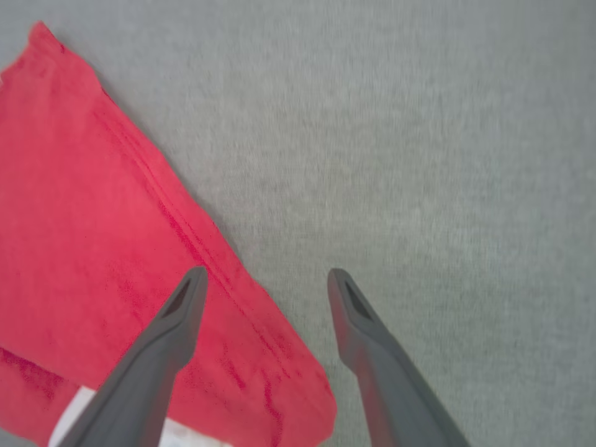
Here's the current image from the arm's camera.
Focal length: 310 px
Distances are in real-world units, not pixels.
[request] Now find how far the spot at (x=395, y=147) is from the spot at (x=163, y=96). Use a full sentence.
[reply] The direct distance between the spot at (x=163, y=96) and the spot at (x=395, y=147) works out to 5.9in.
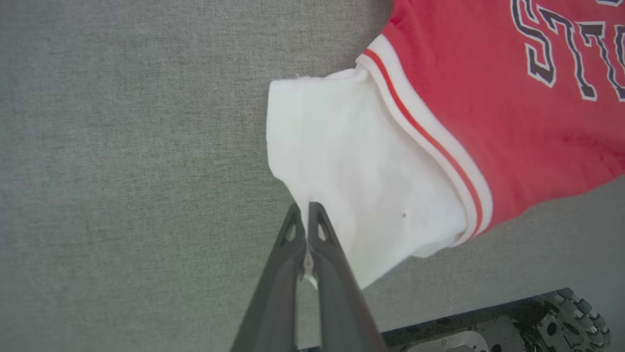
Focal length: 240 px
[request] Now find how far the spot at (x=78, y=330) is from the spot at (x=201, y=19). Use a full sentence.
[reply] The direct distance between the spot at (x=201, y=19) and the spot at (x=78, y=330) works out to 7.3in.
